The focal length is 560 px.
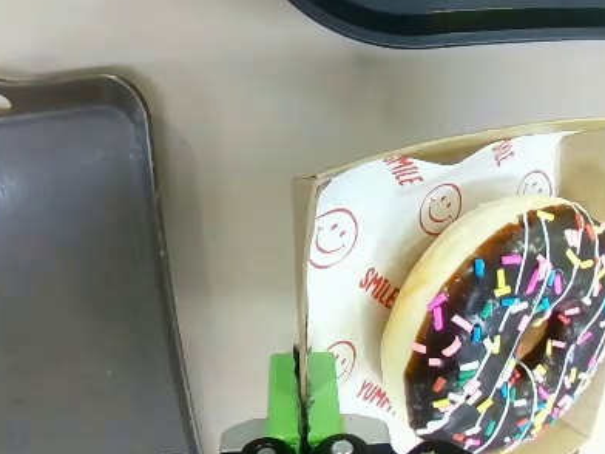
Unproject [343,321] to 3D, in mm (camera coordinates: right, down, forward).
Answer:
(11, 26, 154)

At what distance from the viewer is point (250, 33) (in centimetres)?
31.6

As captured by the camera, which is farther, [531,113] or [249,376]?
[249,376]

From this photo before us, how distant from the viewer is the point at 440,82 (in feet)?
1.054

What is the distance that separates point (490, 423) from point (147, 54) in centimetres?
27.7

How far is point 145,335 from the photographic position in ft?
1.216

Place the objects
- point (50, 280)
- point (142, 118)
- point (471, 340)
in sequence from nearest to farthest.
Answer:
point (471, 340)
point (142, 118)
point (50, 280)

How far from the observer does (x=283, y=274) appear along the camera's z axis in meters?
0.357

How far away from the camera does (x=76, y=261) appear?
1.171ft

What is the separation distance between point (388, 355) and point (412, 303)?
0.71 inches

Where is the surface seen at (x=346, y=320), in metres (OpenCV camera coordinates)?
(0.012, 0.026, 0.154)

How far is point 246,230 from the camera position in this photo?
0.350m

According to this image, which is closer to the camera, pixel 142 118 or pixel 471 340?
pixel 471 340

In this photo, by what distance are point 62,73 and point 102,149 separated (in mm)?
56

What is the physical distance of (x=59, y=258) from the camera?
357 mm

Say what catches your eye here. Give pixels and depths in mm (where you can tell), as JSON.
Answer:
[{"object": "purple sprinkled ring donut", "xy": [451, 351]}, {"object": "shallow brown cardboard box", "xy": [352, 246], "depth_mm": 148}]

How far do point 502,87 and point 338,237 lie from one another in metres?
0.227

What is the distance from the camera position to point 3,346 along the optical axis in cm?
37.9
